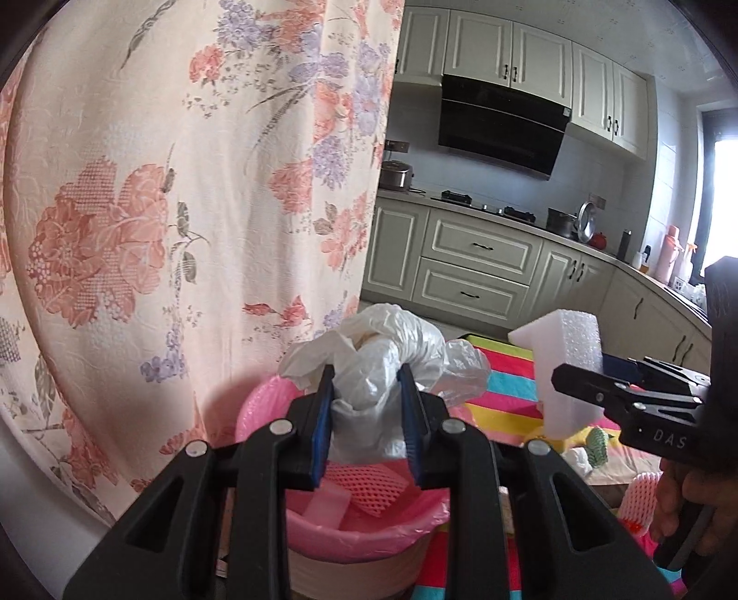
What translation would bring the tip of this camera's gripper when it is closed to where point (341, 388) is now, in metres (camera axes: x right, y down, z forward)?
(-0.010, -0.002, -0.024)

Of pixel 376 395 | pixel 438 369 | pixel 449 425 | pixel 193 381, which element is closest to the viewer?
pixel 449 425

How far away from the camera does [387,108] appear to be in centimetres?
52.3

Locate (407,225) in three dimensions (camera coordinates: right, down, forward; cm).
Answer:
(25.7, -49.2, 174.7)

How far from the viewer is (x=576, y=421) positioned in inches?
5.47

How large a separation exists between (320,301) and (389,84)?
0.491 metres

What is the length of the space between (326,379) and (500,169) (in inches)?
90.03

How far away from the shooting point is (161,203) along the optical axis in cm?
13.6

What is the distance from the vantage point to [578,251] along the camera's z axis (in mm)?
1420

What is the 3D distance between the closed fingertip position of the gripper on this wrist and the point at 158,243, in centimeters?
14.9

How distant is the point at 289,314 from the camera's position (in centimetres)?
34.8

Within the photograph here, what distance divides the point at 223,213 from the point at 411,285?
171.6 cm

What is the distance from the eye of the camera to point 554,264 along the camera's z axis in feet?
4.961

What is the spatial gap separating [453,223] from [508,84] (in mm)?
1108

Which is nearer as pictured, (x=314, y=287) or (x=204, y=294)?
(x=204, y=294)

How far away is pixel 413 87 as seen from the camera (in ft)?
5.206

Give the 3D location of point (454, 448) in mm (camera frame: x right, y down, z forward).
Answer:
(24, 40, 69)

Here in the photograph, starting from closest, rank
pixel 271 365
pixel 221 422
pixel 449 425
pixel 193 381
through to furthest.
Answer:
1. pixel 449 425
2. pixel 193 381
3. pixel 221 422
4. pixel 271 365

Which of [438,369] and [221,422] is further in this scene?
[221,422]

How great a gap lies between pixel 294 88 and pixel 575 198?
2.355 meters

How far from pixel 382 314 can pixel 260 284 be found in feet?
0.719

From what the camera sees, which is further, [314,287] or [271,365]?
[314,287]

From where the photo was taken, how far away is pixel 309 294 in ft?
1.215

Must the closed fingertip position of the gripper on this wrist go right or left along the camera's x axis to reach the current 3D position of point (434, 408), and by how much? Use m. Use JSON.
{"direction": "right", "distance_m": 0.023}

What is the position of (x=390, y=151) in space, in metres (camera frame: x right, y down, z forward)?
(0.193, -1.245, 2.085)

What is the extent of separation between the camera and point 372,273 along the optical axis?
1958 mm

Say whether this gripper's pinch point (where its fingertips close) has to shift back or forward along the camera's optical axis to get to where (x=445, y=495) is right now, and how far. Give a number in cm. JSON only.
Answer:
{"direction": "forward", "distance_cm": 6.5}
